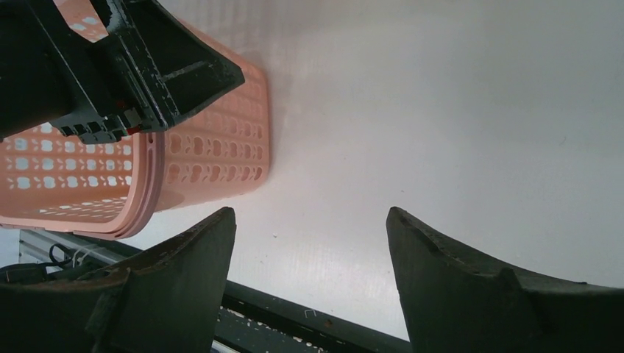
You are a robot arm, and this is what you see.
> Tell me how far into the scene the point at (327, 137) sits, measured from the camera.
13.0 inches.
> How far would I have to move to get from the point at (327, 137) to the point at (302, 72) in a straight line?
3.1 inches.
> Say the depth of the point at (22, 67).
5.7 inches.
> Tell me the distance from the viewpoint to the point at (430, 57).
11.0 inches.
